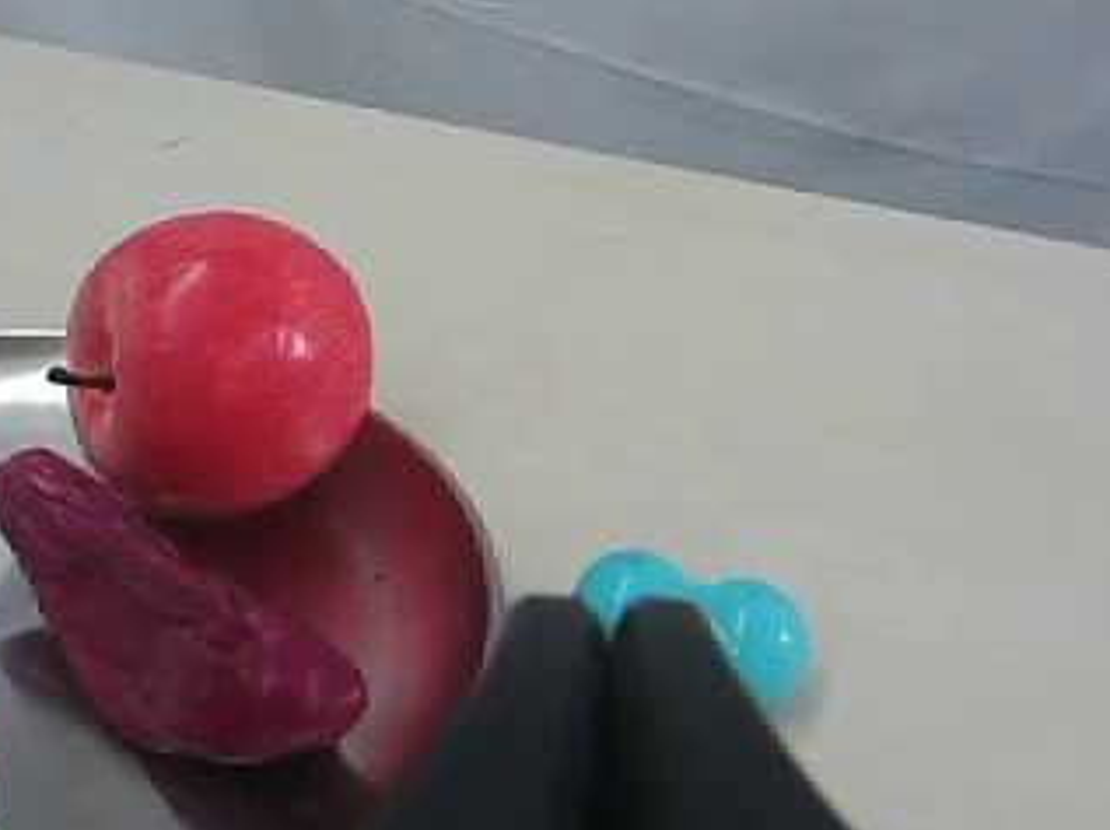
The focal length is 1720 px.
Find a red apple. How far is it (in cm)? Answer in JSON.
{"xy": [215, 369], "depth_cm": 43.2}
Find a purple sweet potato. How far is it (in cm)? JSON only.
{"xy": [187, 660], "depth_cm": 38.0}
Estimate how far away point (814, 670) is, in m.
0.433
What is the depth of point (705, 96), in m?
1.072
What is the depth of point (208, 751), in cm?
37.5
